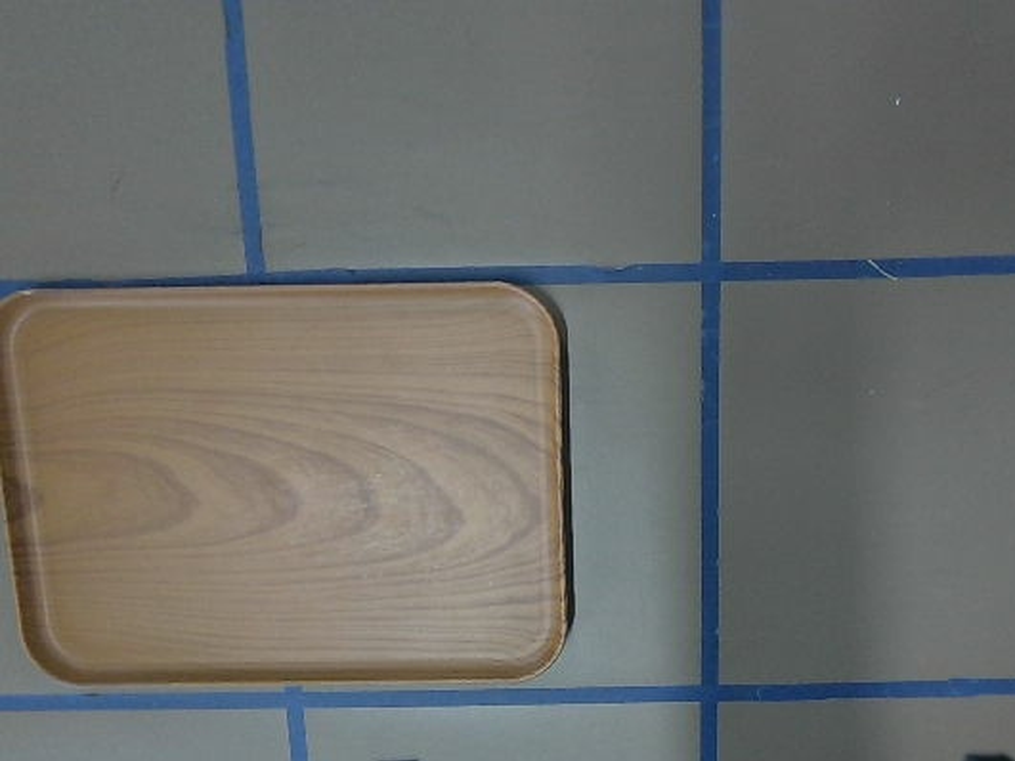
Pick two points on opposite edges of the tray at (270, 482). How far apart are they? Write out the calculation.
Physical size ≈ 22.5 cm
Edge pixels: (280, 287), (286, 681)
Apparent size = √((286 - 280)² + (681 - 287)²) = 394 px
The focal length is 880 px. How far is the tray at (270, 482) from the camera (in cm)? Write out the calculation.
Distance from the camera = focal length × physical size / apparent size = 880 × 22.5 / 394 = 50.3 cm
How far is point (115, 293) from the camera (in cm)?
47.4
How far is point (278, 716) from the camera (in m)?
0.52
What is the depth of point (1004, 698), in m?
0.51
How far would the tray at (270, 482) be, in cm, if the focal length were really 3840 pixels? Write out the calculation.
Distance from the camera = focal length × physical size / apparent size = 3840 × 22.5 / 394 = 219.3 cm
